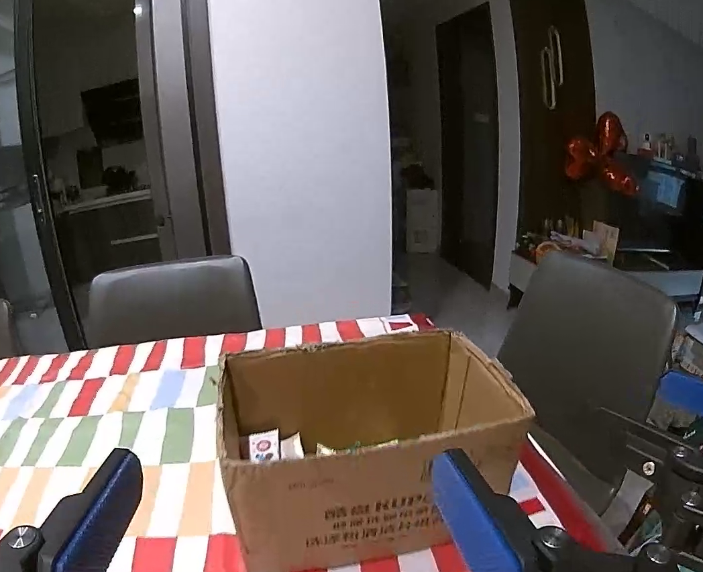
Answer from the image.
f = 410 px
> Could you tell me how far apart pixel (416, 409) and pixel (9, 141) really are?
It comes to 1.74 meters.
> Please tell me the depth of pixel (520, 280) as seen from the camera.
Somewhere near 2.49 meters.
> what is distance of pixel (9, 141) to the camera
Its depth is about 1.15 meters.
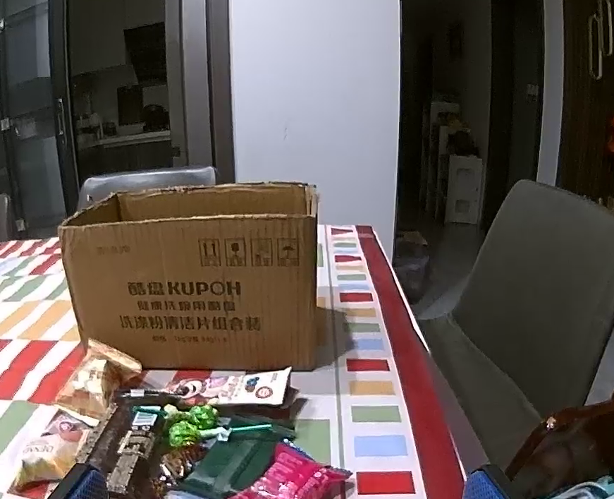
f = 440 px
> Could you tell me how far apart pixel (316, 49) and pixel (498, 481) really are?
It comes to 1.54 meters.
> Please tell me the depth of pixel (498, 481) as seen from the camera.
Somewhere near 0.09 meters.
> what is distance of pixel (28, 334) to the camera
Its depth is about 0.46 meters.
